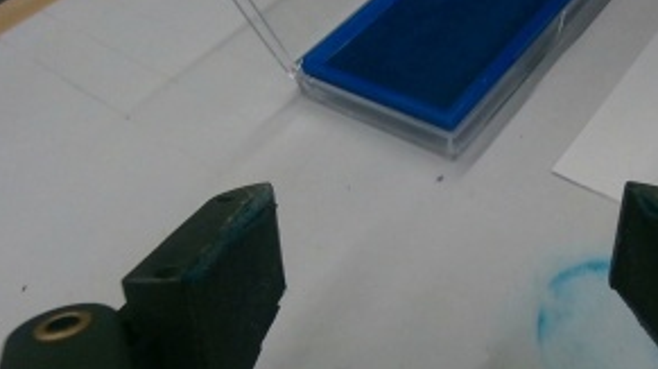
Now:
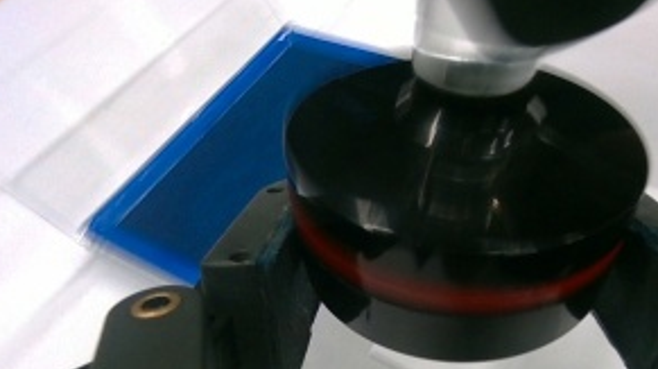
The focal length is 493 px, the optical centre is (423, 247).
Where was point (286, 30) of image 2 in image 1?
out of view
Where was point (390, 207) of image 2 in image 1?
moved
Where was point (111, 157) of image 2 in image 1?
[306, 26]
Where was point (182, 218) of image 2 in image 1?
[382, 58]
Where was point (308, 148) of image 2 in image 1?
moved
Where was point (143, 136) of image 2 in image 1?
[332, 11]
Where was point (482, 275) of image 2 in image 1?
moved
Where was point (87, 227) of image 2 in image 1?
[300, 63]
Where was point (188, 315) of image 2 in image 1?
on the gripper
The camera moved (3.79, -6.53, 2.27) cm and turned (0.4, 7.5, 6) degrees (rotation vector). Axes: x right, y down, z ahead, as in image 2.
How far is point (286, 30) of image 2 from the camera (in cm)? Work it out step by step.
In image 1: out of view, so can't triangulate
Estimated depth ≈ 23.7 cm
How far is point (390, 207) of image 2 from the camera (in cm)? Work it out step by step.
In image 1: it moved, so can't triangulate
Estimated depth ≈ 7.3 cm
